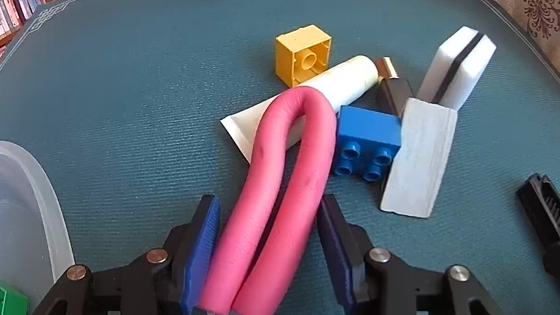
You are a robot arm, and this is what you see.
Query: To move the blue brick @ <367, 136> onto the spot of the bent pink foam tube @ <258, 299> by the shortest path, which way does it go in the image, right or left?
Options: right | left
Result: left
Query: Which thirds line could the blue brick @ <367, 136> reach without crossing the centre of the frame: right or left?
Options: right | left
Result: right
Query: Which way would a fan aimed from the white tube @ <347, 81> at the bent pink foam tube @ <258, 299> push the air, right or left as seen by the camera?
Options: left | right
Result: left
